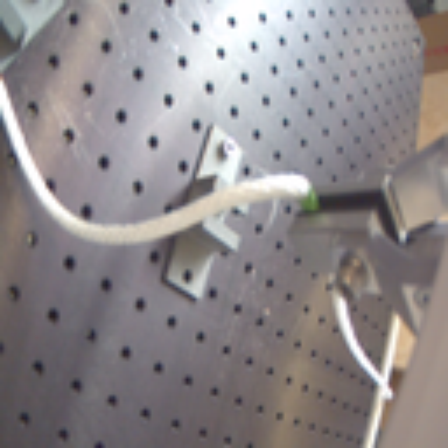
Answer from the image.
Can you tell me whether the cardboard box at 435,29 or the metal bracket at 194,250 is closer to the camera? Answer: The metal bracket
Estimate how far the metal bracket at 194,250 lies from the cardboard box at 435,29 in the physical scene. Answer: 125.1 centimeters
